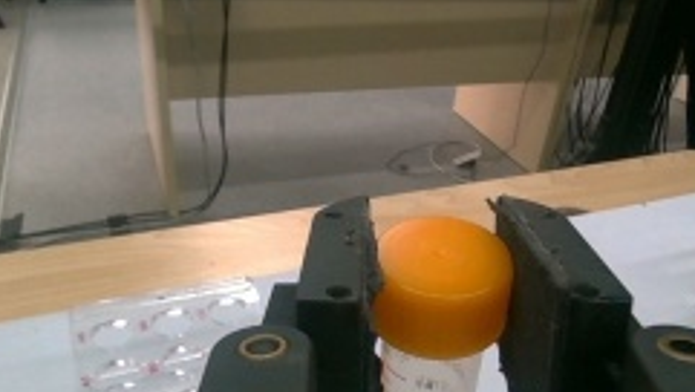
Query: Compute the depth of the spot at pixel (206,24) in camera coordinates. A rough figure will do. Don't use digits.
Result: One hundred forty-four centimetres
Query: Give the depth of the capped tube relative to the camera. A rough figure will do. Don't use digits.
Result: Ten centimetres
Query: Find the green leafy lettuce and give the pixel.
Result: Green leafy lettuce not visible
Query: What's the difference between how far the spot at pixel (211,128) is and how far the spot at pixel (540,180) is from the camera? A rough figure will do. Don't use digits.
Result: One hundred forty-one centimetres
